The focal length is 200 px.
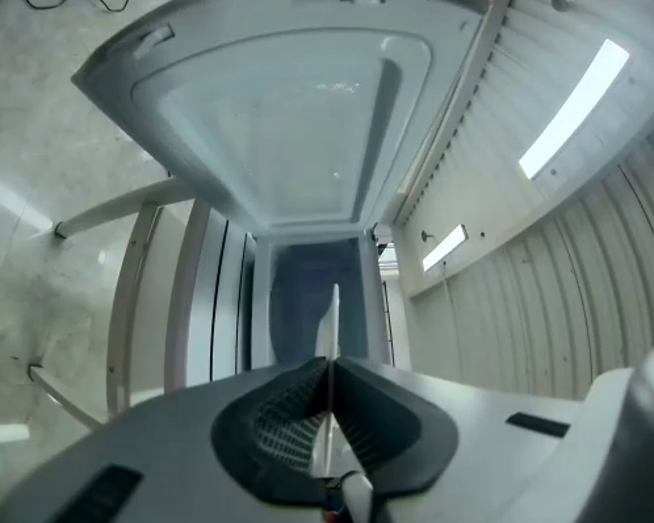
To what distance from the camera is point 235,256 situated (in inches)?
12.62

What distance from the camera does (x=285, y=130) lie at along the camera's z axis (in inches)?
5.52

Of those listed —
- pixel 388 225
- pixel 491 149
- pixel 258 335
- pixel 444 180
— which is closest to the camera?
pixel 258 335

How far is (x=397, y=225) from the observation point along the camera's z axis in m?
4.265

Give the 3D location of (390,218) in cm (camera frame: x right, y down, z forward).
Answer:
(137.4, -92.4, 409.5)

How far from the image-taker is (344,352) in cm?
29.2

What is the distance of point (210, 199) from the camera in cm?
21.3

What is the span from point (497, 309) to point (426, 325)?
5.450ft

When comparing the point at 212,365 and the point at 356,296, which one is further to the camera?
the point at 356,296

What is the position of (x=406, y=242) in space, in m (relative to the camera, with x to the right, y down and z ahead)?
(1.719, -0.413, 4.087)

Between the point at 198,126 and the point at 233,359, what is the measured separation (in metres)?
0.304

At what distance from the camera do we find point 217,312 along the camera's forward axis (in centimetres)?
25.6

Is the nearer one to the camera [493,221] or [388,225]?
[493,221]

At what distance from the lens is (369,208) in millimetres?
271

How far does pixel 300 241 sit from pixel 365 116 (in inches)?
9.84

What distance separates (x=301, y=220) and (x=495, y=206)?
2285 millimetres

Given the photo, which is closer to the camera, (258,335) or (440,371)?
(258,335)

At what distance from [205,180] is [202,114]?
85 millimetres

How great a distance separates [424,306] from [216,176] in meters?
3.690

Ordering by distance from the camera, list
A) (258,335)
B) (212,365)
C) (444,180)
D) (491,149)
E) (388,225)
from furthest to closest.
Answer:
(388,225) > (444,180) > (491,149) > (258,335) > (212,365)

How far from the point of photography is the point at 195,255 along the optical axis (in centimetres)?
22.9

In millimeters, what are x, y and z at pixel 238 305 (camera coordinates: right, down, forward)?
(-148, 74, 310)

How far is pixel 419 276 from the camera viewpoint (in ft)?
11.689
